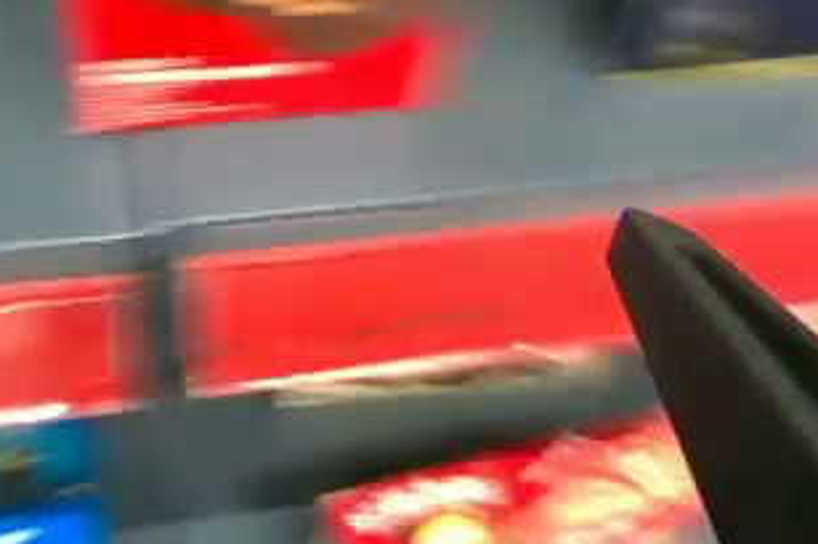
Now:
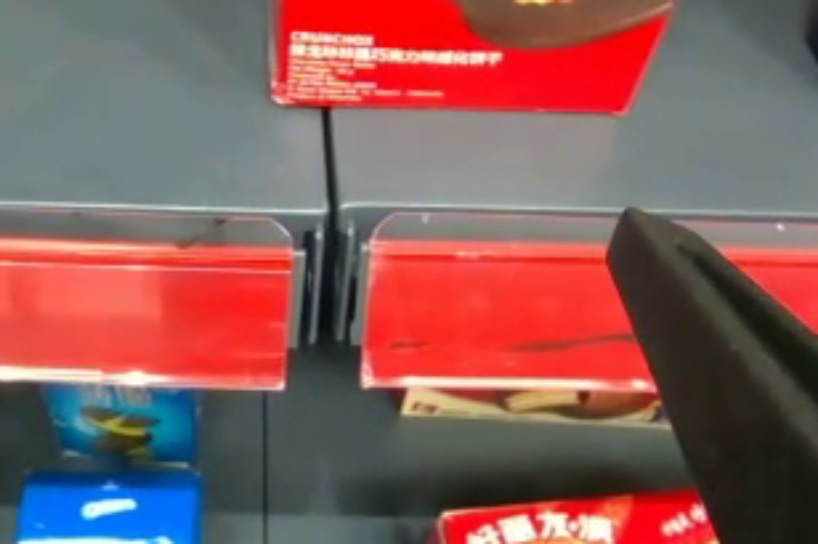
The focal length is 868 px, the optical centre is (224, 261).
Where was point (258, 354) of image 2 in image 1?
[103, 379]
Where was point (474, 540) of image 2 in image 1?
[353, 517]
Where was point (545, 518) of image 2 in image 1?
[417, 486]
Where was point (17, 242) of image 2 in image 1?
out of view
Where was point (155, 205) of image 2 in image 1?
out of view
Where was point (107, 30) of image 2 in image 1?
out of view
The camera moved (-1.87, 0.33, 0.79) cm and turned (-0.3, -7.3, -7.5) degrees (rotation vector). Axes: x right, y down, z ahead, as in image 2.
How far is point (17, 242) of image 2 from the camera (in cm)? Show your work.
Same point in image 1: out of view, so can't triangulate
Depth ≈ 21.6 cm
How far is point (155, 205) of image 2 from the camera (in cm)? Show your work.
Same point in image 1: out of view, so can't triangulate
Depth ≈ 22.1 cm
